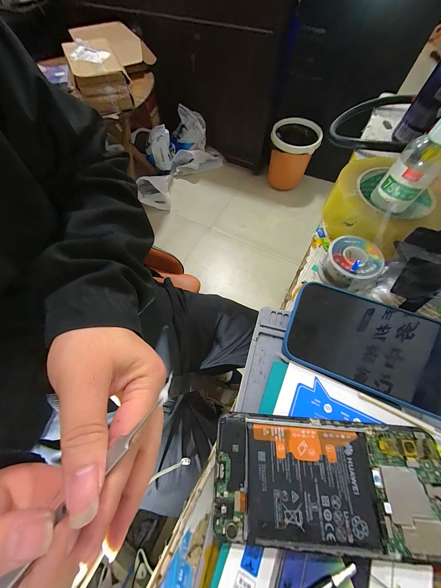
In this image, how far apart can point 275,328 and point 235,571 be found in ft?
0.56

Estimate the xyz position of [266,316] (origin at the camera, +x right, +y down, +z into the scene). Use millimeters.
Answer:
(49, 24, 219)

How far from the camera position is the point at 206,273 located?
1.11m

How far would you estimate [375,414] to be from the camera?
16.8cm

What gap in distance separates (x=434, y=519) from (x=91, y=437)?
0.23m

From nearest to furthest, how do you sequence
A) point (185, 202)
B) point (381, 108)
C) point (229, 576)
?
point (229, 576), point (381, 108), point (185, 202)

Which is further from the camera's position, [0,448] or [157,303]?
[157,303]

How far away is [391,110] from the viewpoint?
41.0 cm

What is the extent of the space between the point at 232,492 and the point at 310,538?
53 mm

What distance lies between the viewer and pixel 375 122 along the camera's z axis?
0.38m

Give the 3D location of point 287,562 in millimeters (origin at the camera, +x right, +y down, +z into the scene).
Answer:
(44, 176, 134)

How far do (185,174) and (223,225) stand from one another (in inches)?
19.68

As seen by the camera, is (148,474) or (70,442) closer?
(70,442)

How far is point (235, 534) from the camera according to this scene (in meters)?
0.14

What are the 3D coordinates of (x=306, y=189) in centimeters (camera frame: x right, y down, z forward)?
(58.4, -70.9, 138.9)

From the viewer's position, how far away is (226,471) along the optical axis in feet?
0.49

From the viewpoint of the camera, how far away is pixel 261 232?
125.3 centimetres

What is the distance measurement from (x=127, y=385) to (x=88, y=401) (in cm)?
2.6

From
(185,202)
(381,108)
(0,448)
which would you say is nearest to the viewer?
(0,448)

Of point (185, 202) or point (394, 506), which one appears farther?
point (185, 202)

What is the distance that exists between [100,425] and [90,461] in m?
0.02

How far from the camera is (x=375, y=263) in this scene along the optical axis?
210 millimetres

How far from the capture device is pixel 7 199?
154 millimetres
